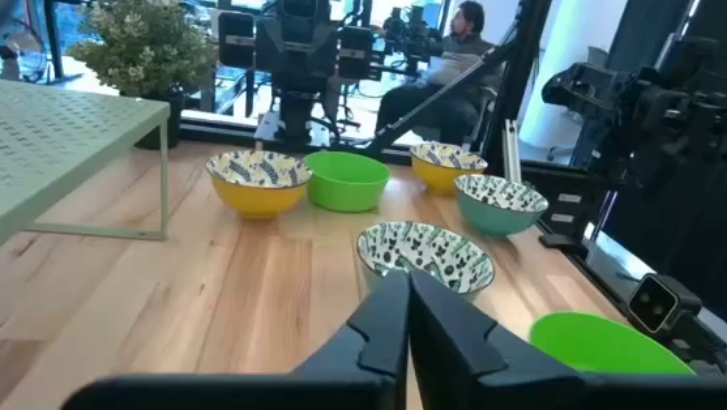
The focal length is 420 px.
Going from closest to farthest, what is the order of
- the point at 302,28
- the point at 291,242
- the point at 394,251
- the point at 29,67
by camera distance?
the point at 394,251
the point at 291,242
the point at 302,28
the point at 29,67

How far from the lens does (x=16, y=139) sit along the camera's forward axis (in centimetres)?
25.4

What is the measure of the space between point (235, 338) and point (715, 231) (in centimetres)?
263.6

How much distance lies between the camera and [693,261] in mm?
2221

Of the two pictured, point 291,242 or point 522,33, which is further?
point 522,33

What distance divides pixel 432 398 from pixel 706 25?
3091mm

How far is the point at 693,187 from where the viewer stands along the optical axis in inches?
88.96

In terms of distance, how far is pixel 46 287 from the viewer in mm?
337

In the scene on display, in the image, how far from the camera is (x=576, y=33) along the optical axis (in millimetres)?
3571

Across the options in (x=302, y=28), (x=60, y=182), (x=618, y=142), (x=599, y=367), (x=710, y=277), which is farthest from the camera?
(x=710, y=277)

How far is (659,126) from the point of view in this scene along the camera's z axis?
713mm

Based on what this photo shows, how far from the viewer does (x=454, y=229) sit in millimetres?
552

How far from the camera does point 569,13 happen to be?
3.608m

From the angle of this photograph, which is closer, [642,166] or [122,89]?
[122,89]

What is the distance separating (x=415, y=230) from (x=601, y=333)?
181 millimetres

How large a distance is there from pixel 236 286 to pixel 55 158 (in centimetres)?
18.1

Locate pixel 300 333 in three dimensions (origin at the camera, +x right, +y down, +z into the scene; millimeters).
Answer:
(-50, 102, 333)

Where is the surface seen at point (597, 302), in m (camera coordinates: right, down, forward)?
(0.249, 0.104, 0.441)

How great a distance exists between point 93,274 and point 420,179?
1.606ft

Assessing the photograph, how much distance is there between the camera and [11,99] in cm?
32.2

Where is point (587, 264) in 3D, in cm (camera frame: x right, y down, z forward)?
(27.4, 7.3, 50.7)

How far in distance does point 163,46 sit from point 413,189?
0.398m
